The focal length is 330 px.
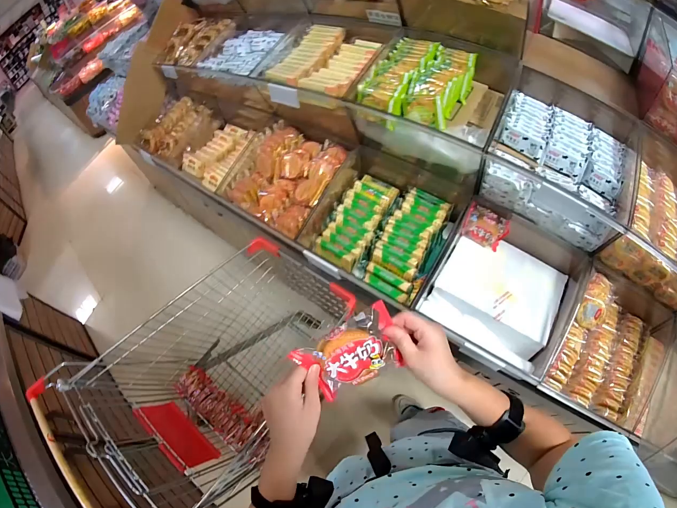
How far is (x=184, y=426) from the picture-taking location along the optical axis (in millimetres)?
694

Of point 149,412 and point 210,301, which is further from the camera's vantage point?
point 210,301

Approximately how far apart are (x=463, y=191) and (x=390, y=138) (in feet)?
0.705

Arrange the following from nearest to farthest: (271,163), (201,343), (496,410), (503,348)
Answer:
(496,410) → (503,348) → (271,163) → (201,343)

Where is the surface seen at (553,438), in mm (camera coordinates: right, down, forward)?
(258, 221, 285)

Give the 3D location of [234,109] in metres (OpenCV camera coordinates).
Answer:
(-0.377, -0.523, 1.075)

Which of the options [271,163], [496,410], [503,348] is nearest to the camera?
[496,410]

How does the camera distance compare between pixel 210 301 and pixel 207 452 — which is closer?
pixel 207 452

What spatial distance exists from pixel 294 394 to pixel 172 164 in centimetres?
98.0

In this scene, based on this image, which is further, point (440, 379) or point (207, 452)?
point (207, 452)

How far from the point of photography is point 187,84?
109.8 cm

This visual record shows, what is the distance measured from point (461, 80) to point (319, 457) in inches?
54.22

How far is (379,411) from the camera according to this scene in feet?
3.932

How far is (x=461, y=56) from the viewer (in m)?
0.611

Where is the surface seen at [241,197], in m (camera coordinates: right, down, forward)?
(-0.257, -0.150, 0.841)

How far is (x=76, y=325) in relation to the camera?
1.421 metres

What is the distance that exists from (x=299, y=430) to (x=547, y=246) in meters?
0.657

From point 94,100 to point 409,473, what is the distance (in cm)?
213.0

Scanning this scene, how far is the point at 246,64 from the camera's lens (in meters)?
0.796

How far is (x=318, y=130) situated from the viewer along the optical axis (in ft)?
2.774

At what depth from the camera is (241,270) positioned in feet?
3.091

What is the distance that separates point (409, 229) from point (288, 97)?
1.357 ft

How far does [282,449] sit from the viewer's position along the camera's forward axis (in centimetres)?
31.6
